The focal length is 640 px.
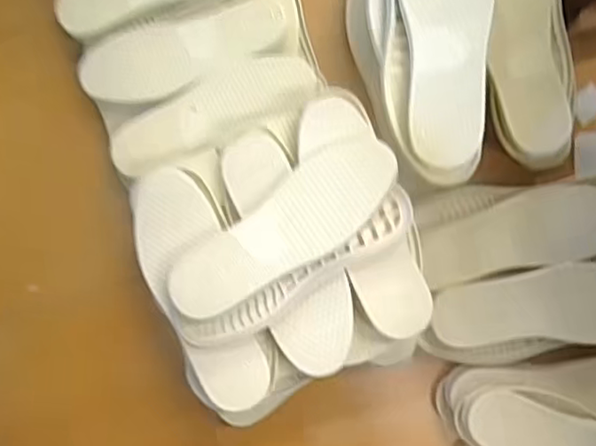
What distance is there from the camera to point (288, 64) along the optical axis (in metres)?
0.834

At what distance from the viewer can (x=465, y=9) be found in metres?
0.703

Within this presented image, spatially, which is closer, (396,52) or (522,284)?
(396,52)

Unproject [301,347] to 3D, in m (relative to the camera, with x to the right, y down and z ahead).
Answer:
(0.004, 0.134, 0.698)

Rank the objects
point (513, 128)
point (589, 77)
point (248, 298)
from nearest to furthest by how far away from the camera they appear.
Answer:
point (248, 298), point (513, 128), point (589, 77)

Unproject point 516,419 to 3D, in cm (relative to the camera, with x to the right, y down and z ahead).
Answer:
(26.5, 23.9, 79.8)

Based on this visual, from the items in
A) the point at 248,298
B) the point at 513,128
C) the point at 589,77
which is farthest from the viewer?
the point at 589,77

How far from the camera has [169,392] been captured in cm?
86.7

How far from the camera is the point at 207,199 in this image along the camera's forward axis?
2.338ft

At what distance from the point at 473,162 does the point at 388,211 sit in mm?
114

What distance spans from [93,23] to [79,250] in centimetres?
31.0

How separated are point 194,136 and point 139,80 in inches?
4.20

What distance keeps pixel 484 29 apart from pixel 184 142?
38.8 cm

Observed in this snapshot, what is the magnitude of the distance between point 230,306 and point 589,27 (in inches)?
25.08

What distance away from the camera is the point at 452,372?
0.865 metres

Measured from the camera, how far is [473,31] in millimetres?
701

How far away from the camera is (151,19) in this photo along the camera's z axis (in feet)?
2.769

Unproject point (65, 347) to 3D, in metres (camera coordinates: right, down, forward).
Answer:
(-0.315, 0.168, 0.860)

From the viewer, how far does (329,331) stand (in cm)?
69.6

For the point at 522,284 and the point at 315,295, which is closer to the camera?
the point at 315,295

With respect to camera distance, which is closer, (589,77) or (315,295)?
(315,295)

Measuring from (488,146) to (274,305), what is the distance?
1.308ft

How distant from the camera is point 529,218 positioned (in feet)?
2.727
